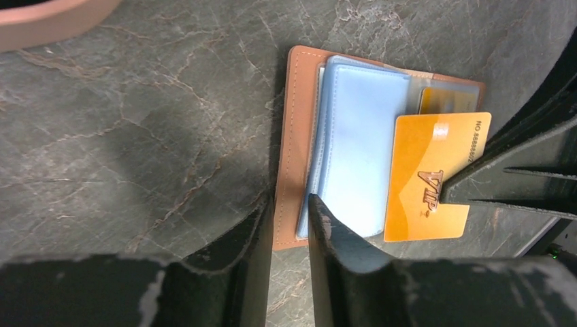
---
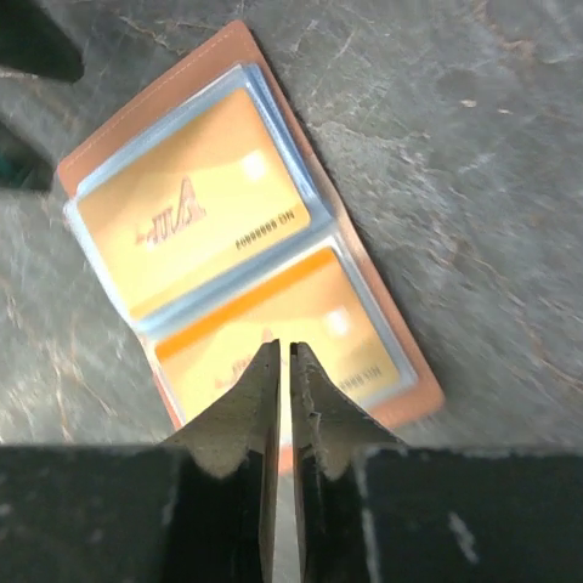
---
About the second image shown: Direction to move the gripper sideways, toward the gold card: left.
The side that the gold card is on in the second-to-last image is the right.
